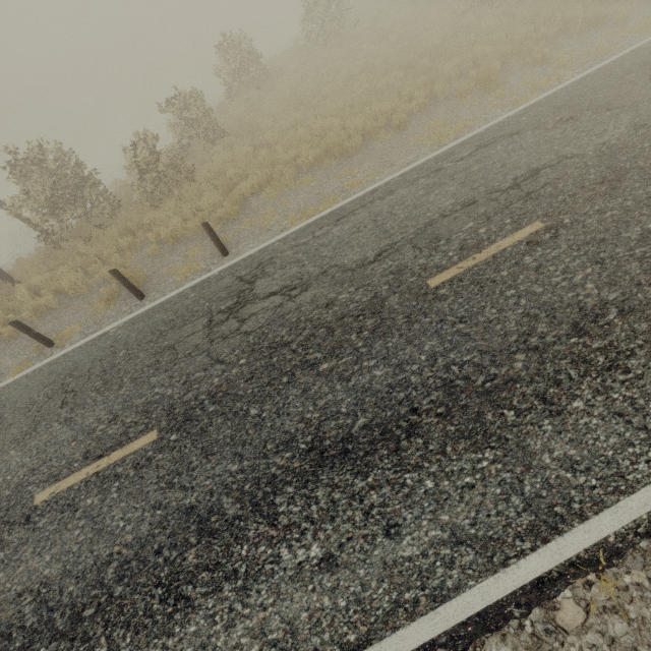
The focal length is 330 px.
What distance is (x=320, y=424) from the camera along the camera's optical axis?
464 cm

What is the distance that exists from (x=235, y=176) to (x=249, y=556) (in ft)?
34.8

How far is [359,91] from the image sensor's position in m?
11.9

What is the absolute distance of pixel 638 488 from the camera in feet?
10.9

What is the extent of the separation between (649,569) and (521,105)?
9.64 meters

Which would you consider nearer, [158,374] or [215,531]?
[215,531]

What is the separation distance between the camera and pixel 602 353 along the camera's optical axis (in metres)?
4.12

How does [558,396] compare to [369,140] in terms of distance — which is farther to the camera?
[369,140]

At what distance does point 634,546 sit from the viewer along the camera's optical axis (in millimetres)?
3184

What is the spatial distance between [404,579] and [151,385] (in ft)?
16.8

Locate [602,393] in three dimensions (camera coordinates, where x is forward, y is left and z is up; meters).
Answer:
(3.88, -3.31, -0.81)

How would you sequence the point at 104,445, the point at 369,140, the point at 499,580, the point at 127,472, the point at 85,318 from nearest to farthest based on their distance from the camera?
the point at 499,580 → the point at 127,472 → the point at 104,445 → the point at 85,318 → the point at 369,140

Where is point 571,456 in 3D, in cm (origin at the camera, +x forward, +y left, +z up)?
(363, -274, -146)

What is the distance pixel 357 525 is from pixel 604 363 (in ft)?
11.9

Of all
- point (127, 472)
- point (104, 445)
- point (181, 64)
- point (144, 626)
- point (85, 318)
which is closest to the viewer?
point (144, 626)

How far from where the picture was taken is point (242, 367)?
5.67 metres

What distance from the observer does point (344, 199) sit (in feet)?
26.6

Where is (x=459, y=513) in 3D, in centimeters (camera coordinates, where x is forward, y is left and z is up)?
(362, -149, -209)

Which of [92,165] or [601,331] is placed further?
[92,165]

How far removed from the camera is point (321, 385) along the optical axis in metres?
5.00

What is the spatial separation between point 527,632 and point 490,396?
2.30 m

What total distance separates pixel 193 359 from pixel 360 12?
2250 cm

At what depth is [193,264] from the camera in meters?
8.34
